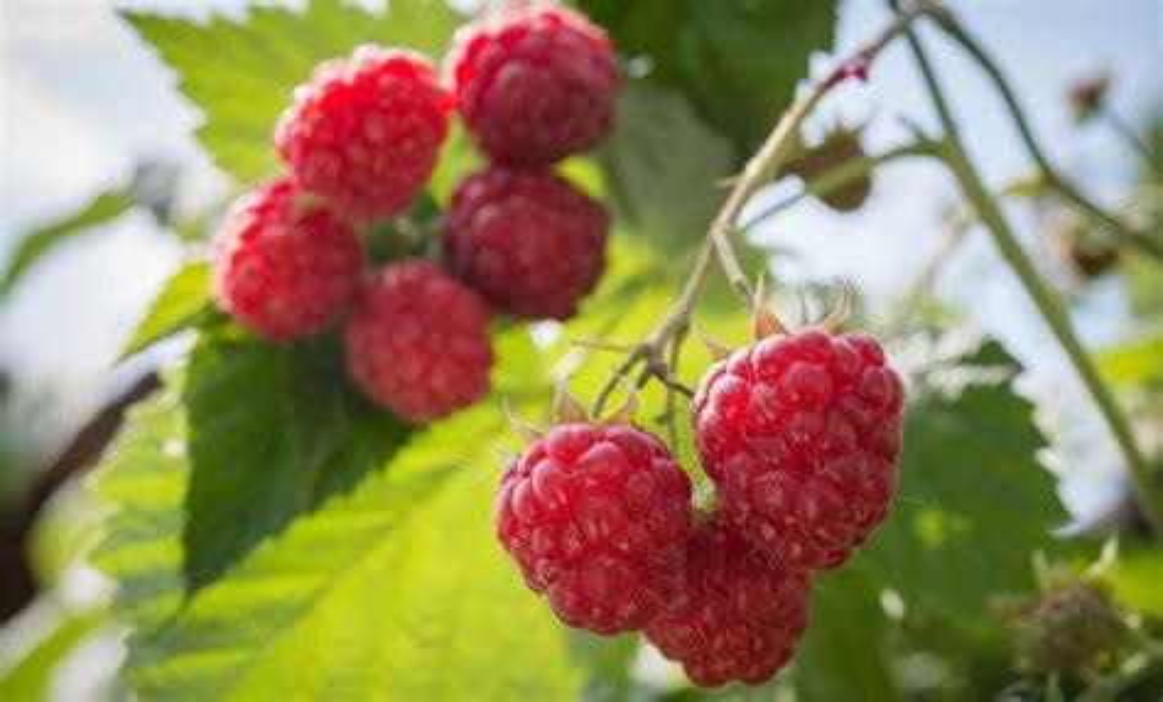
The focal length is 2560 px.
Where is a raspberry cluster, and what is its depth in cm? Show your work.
Location: (756, 524)
Edges: (541, 592), (899, 401)
Size in the image = √((899 - 541)² + (592 - 401)²) = 406 px
True size ≈ 3.8 cm
Distance from the camera = focal length · true size / size in the image = 2560 · 3.8 / 406 = 24.0 cm
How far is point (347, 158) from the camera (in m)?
0.305
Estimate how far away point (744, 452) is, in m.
0.238
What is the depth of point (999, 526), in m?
0.341
